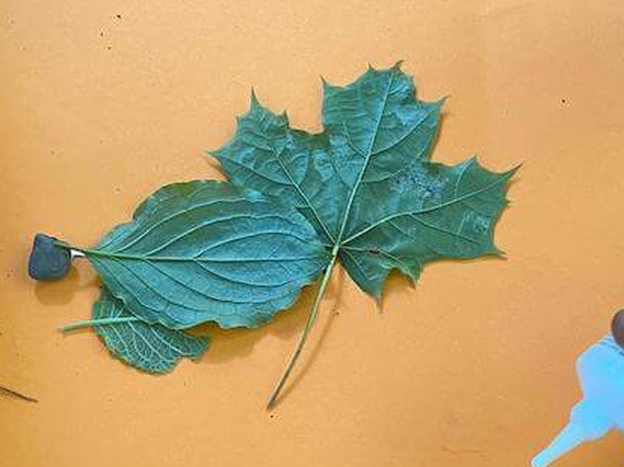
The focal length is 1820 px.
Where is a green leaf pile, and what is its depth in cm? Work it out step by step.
Position in the image: (290, 225)
Edge pixels: (67, 328), (514, 171)
Size in pixels = sqrt((514 - 67)^2 + (328 - 171)^2) = 474 px
Actual size ≈ 20.6 cm
Depth = focal length * actual size / size in pixels = 1820 * 20.6 / 474 = 79.1 cm
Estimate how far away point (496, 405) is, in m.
0.776
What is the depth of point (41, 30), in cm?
83.5
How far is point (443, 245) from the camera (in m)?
0.798
